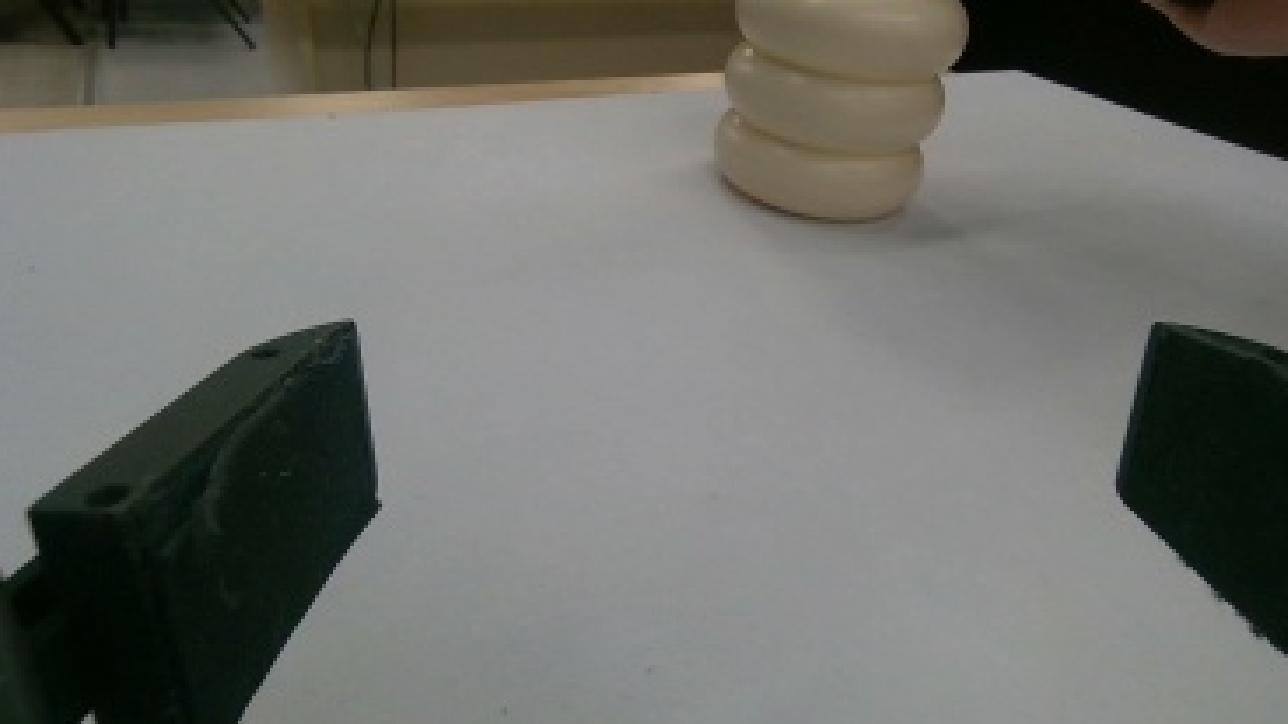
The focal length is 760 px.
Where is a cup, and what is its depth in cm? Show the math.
Pixel: (841, 57)
Opposite edges: (725, 68), (940, 116)
Span in the image = √((940 − 725)² + (116 − 68)²) = 220 px
Actual span ≈ 9.9 cm
Distance = focal length × actual span / span in the image = 760 × 9.9 / 220 = 34.2 cm
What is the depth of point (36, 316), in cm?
22.7
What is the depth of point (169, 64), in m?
2.60
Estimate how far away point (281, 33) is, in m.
1.60
